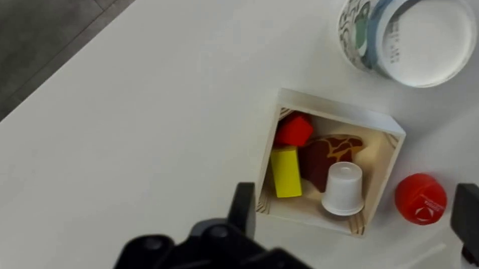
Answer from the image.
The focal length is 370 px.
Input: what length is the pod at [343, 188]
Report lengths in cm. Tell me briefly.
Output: About 6.2 cm, I think.
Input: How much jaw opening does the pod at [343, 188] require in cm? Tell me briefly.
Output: Close to 4.0 cm.
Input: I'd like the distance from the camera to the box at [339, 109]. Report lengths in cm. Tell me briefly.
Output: Somewhere near 39.0 cm.
